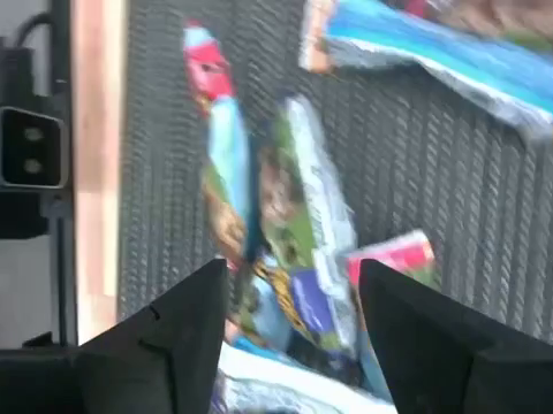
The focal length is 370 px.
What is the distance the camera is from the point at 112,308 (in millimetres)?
230

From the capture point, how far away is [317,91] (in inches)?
7.82

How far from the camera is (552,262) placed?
176 millimetres

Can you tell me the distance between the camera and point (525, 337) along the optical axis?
66 mm

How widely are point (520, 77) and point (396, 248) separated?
0.286ft

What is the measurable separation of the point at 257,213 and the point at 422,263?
0.264 feet

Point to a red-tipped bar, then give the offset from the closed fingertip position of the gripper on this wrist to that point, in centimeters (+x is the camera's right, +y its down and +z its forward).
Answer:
(217,150), offset (-3.4, -4.7, 6.8)

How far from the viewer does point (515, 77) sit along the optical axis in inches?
6.20

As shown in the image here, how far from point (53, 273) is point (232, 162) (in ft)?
0.508

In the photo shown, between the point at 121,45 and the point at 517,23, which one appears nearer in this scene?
the point at 517,23

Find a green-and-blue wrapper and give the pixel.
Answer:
(304, 248)

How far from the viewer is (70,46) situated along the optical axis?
0.235 metres

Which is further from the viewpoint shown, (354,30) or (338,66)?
(338,66)

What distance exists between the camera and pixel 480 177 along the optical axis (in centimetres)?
18.1

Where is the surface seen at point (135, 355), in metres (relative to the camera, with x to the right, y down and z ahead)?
(-0.021, 0.022, 0.053)

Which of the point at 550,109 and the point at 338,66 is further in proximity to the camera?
the point at 338,66

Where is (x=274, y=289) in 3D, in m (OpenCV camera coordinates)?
(-0.001, 0.039, 0.178)

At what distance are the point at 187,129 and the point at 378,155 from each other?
0.108m

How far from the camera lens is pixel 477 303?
0.182 m
